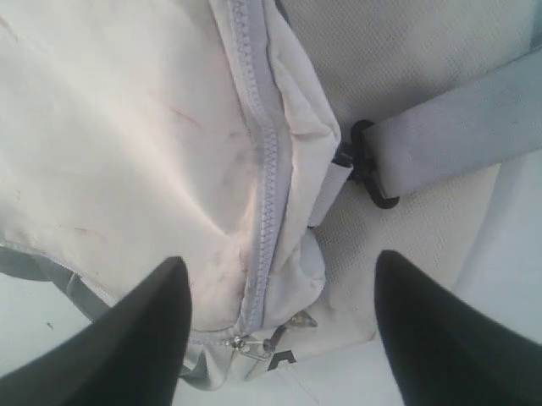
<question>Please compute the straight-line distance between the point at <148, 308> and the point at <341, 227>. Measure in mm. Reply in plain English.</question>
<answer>The real-world distance between the point at <148, 308> and the point at <341, 227> is approximately 166mm.</answer>
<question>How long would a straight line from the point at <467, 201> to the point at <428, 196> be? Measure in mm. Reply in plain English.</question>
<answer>Straight-line distance, the point at <467, 201> to the point at <428, 196>: 19mm.</answer>
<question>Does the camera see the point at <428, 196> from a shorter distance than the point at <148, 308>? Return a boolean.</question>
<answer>False</answer>
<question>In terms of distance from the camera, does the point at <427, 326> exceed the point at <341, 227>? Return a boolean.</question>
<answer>False</answer>
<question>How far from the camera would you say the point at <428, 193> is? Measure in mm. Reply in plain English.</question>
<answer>The distance from the camera to the point at <428, 193> is 217mm.</answer>
